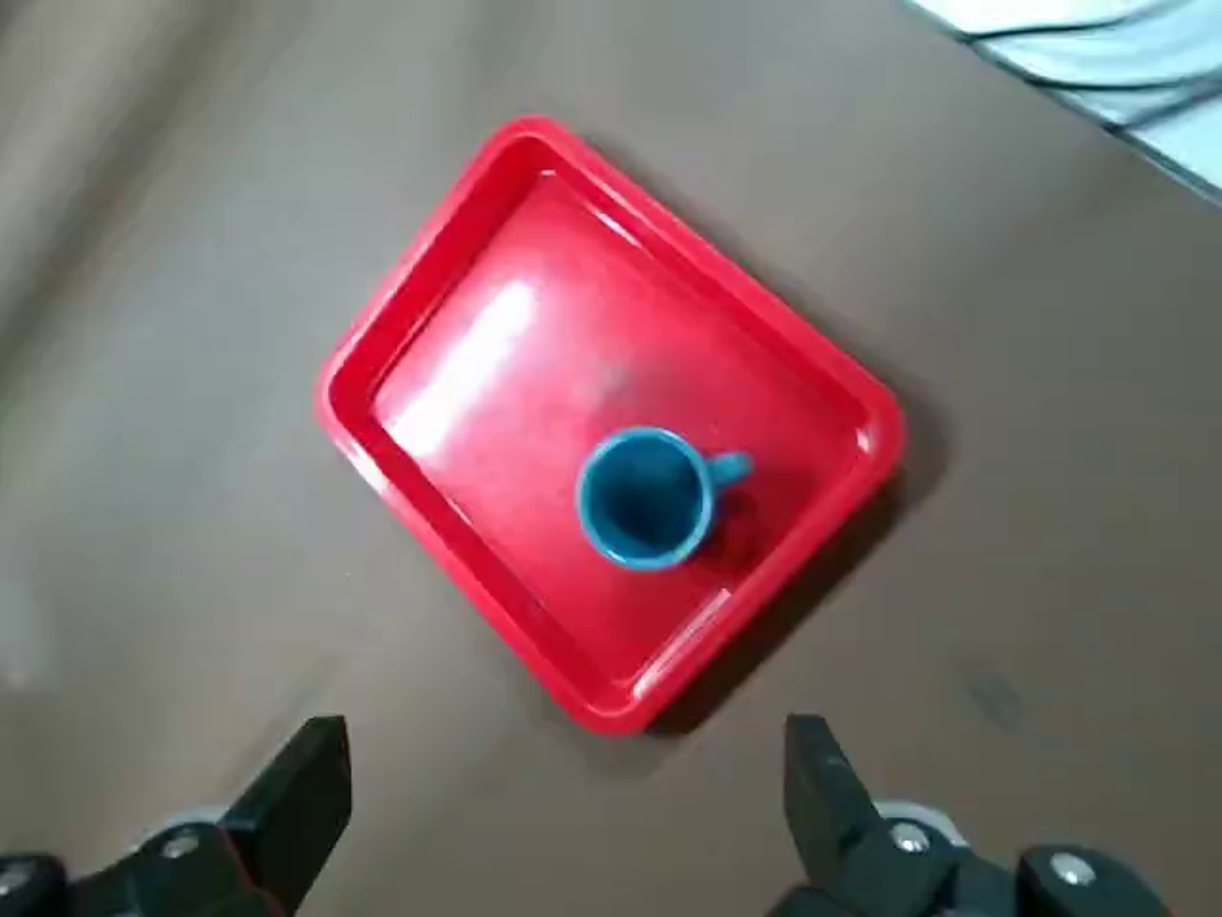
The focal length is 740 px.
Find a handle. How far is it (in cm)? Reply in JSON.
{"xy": [732, 467], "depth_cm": 39.6}
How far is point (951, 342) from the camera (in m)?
0.410
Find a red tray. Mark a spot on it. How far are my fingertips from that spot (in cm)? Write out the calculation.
Where the fingertips would meet: at (573, 721), depth ~ 15.6 cm
Red tray: at (554, 314), depth ~ 49.7 cm
Forward = object depth - fingertip depth = 49.7 - 15.6 = 34.1 cm
Right of the fingertips ~ -3.1 cm
Down from the fingertips ~ -15.4 cm
Straight-line distance = sqrt(forward**2 + right**2 + down**2) = sqrt(34.1**2 + (-3.1)**2 + (-15.4)**2) = 37.5 cm
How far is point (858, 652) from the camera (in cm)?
41.7
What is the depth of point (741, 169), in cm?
45.7
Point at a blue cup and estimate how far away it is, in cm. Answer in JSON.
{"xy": [646, 488], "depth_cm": 45.4}
